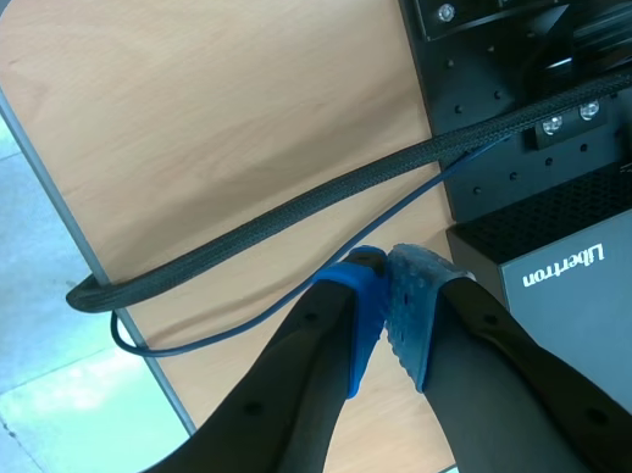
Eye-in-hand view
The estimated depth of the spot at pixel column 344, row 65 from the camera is 30 cm.
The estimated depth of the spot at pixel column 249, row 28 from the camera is 29 cm.
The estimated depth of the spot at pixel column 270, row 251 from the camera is 33 cm.
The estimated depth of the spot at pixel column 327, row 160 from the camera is 32 cm.
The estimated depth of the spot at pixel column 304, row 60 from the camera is 30 cm.
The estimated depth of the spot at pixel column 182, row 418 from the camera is 36 cm.
